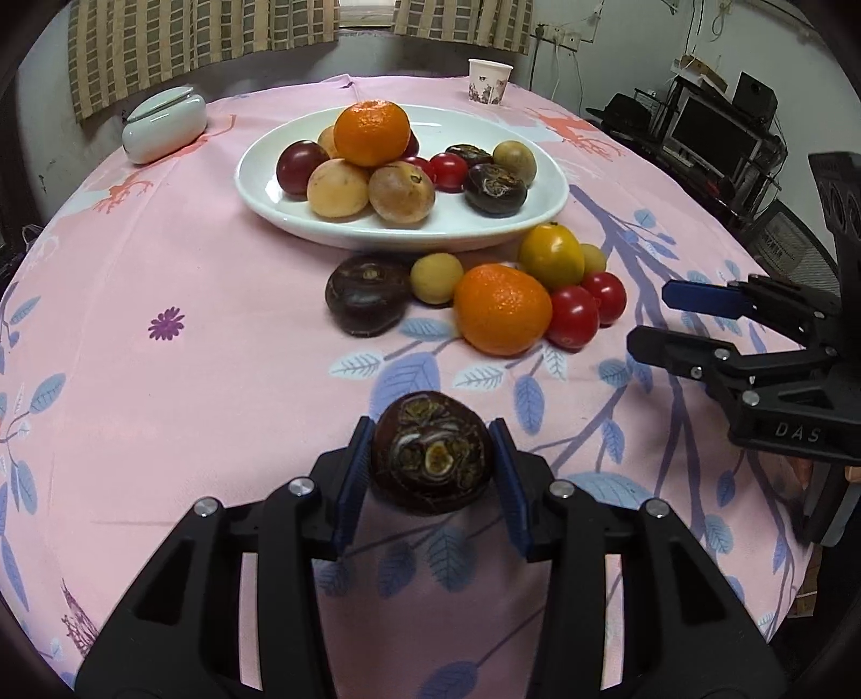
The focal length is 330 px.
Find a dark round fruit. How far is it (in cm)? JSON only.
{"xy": [431, 450], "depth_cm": 10.0}
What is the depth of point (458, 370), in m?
0.15
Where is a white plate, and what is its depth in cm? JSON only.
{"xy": [437, 129], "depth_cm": 29.5}
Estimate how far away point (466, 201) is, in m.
0.23
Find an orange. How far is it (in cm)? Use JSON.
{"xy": [503, 312], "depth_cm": 13.3}
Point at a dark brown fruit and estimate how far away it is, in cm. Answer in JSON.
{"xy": [498, 192], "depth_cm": 20.1}
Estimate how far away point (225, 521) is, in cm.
6.2
